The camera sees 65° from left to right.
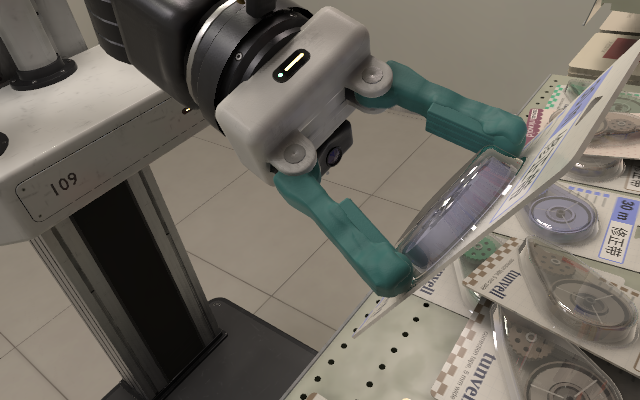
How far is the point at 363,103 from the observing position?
0.743ft

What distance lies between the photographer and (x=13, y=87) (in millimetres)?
671

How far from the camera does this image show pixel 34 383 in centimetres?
151.1

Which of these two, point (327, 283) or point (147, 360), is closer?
point (147, 360)

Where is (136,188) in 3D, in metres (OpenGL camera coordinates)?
(-0.335, 0.021, -0.915)

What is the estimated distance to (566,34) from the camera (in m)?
1.821

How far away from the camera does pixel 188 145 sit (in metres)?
2.532

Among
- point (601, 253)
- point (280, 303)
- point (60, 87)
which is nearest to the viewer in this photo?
point (601, 253)

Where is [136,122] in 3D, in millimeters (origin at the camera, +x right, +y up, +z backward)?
(-215, 91, -588)

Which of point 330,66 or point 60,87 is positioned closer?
point 330,66

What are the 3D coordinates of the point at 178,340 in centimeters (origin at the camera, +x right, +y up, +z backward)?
(-31.4, -31.2, -111.3)

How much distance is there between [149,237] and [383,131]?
157.5 centimetres

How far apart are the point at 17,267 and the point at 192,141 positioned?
0.978m

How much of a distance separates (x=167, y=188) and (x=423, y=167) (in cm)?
112.9

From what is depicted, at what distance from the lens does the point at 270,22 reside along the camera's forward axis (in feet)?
0.689

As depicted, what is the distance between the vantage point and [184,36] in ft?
0.722

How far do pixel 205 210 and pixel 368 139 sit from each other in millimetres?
809

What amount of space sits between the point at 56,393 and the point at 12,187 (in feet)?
4.012

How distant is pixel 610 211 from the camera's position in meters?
0.449

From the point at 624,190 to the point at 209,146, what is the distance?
220.4cm

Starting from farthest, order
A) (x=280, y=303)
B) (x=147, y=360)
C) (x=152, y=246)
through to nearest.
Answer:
(x=280, y=303), (x=147, y=360), (x=152, y=246)

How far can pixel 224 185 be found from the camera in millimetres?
2199

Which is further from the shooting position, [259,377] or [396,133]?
[396,133]
